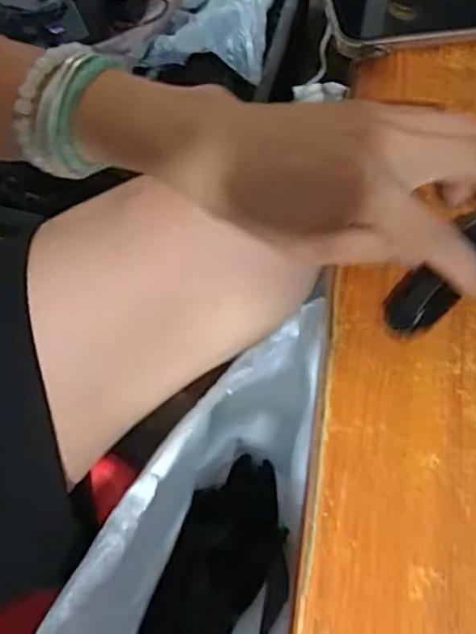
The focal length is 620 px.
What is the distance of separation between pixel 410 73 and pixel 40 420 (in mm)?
290

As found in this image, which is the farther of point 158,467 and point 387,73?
point 158,467

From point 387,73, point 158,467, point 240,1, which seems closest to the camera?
point 387,73

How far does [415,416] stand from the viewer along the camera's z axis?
0.256 metres

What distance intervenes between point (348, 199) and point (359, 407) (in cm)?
8.7

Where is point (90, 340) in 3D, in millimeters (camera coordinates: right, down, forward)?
(-76, 9, 336)

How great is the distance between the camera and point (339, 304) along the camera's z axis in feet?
0.886

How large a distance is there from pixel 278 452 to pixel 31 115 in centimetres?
53.7

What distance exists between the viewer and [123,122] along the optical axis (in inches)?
10.22

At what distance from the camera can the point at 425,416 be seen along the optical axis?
0.256m

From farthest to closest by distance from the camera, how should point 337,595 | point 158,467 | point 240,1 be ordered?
1. point 240,1
2. point 158,467
3. point 337,595

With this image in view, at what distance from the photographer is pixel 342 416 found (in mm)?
257

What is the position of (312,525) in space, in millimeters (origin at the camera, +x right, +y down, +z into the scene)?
(29, 75, 247)

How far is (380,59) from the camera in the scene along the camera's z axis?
0.995 feet

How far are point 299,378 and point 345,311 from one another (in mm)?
322

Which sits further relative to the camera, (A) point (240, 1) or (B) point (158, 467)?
(A) point (240, 1)

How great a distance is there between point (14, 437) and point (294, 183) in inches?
9.69

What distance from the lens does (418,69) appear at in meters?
0.306

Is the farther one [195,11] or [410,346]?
[195,11]

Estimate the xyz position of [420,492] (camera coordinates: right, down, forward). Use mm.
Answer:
(71, 65, 248)

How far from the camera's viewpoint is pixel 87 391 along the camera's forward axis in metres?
0.350

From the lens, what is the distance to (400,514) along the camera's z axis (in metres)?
0.246

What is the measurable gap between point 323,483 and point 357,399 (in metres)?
0.034
